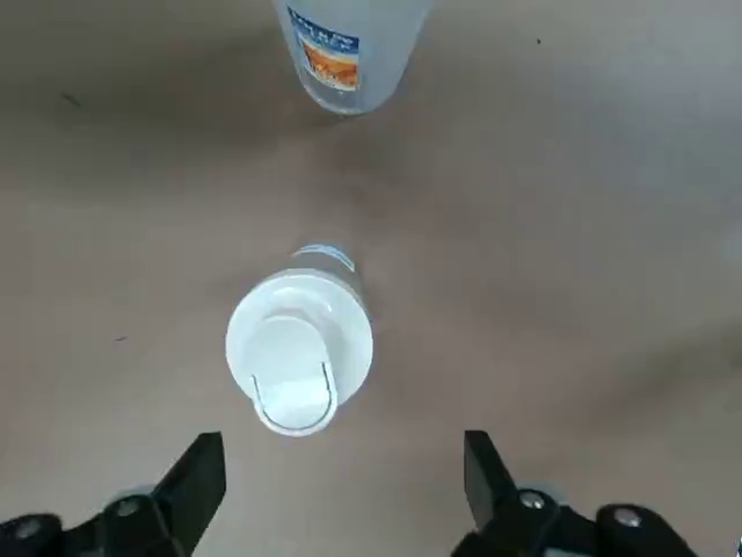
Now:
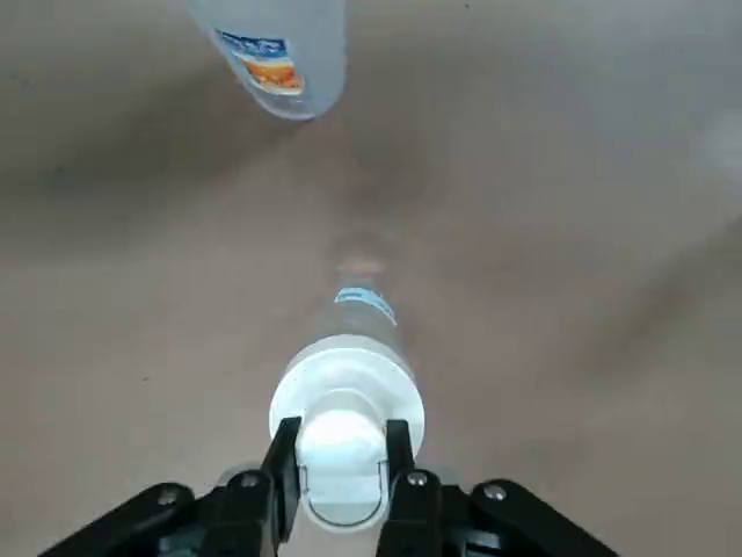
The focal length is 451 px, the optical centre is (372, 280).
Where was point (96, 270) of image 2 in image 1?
[89, 217]
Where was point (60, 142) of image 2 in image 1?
[81, 71]
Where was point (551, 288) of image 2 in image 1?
[548, 343]
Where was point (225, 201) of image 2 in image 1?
[242, 178]
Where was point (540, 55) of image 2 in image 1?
[597, 110]
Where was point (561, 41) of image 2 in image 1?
[621, 101]
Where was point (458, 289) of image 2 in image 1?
[457, 324]
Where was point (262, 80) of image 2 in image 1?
[318, 68]
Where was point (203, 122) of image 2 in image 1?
[239, 90]
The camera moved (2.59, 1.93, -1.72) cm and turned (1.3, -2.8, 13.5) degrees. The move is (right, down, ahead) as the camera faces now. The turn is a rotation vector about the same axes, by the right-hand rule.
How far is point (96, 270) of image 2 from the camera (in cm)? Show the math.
Same point in image 1: (89, 217)
Lens distortion: small
Without the rotation = (89, 217) rotated by (-1.3, 2.8, -13.5) degrees = (114, 292)
Parallax in y = 292 - 270 = 22 px
Pixels from centre = 292 - 280 = 12 px
Depth = (focal length · move down - pixels from centre · move ahead) / parallax = (451 · 1.93 - 12 · (-1.72)) / 22 = (870.43 - (-20.64)) / 22 = 891.07 / 22 = 40.5 cm
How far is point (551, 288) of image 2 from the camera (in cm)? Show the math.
Same point in image 1: (548, 343)
Lens distortion: small
Without the rotation = (548, 343) rotated by (-1.3, 2.8, -13.5) degrees = (586, 308)
Parallax in x = 586 - 551 = 35 px
Pixels from centre = 586 - 372 = 214 px
Depth = (focal length · move right - pixels from centre · move ahead) / parallax = (451 · 2.59 - 214 · (-1.72)) / 35 = (1168.09 - (-368.08)) / 35 = 1536.17 / 35 = 43.9 cm
